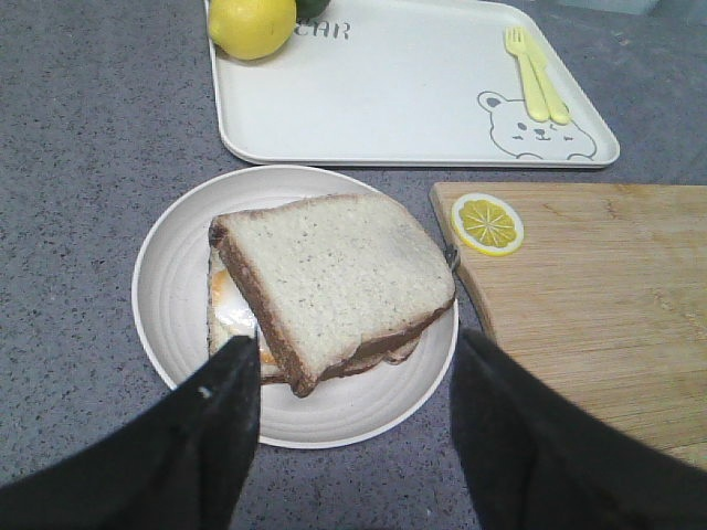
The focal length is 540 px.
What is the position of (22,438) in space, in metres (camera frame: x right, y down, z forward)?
(-0.164, 0.098, 0.270)

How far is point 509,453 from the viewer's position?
87mm

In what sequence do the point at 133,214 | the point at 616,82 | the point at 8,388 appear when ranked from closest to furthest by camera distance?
the point at 8,388, the point at 133,214, the point at 616,82

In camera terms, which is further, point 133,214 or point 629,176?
point 629,176

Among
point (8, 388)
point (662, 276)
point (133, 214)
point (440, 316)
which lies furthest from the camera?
point (662, 276)

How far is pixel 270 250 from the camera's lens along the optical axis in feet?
1.002

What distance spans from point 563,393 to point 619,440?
0.956 feet

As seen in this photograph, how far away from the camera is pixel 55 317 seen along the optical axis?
31.1cm

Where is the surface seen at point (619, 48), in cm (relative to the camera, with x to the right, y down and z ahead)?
(33.3, -24.2, 68.7)

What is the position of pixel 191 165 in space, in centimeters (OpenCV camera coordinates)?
(-12.1, -5.6, 40.3)

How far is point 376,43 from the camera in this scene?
56.0cm

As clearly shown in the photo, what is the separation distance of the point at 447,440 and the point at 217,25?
0.366 metres

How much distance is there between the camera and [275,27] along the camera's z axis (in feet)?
1.525

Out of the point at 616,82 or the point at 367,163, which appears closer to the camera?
the point at 367,163

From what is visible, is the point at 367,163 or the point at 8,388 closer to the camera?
the point at 8,388

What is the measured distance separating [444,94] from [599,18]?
1.115ft

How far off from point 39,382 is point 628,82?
0.654 m

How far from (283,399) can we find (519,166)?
302 mm

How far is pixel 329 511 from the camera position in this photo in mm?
284

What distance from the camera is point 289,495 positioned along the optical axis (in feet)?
0.935

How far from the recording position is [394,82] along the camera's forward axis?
0.527 meters

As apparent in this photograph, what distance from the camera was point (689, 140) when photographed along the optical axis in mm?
590

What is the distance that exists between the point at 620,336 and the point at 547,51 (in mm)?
366
